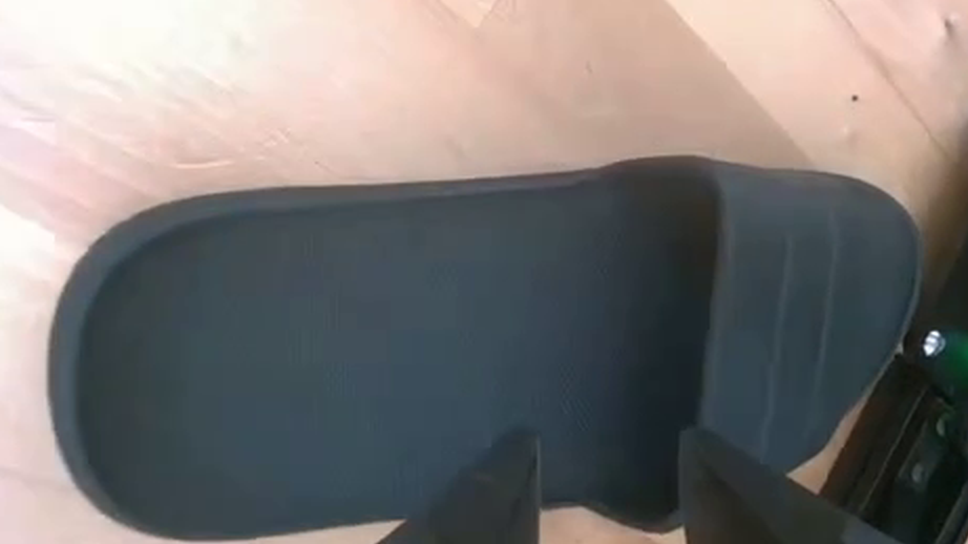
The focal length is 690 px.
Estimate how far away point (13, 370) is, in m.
0.141
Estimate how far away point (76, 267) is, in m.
0.141
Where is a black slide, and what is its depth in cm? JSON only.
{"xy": [313, 335], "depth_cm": 14.2}
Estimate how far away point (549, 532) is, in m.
0.210
